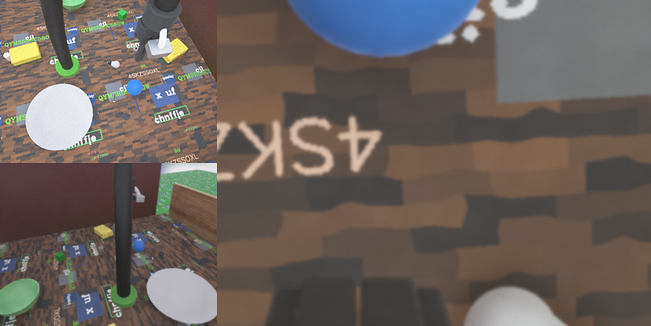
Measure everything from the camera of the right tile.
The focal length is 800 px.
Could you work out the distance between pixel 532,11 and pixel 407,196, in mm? ~67 mm
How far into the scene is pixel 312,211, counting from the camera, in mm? ~243 mm
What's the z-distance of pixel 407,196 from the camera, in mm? ~246 mm
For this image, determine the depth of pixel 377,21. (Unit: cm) ~18.4 cm
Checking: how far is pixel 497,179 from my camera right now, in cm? ~24.9 cm
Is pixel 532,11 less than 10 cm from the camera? No
